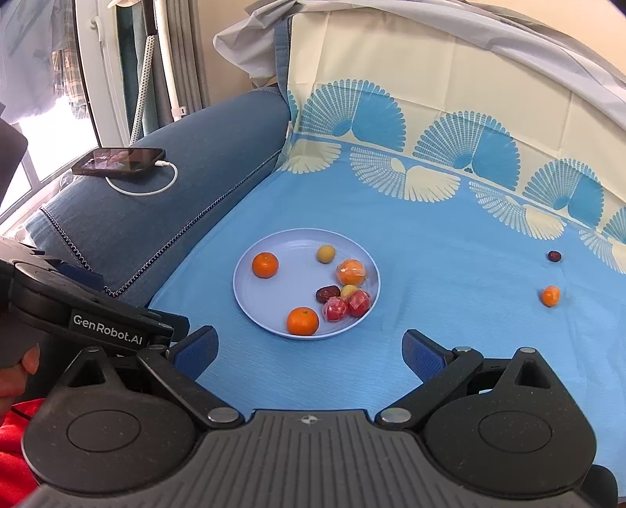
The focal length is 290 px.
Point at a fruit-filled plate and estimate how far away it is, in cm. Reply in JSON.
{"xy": [305, 284], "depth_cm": 41.2}
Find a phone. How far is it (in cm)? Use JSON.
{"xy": [114, 163], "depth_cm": 35.0}
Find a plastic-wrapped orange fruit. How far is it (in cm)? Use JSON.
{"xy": [551, 295], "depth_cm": 35.9}
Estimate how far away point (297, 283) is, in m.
0.412
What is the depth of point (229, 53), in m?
0.637
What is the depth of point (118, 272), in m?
0.323
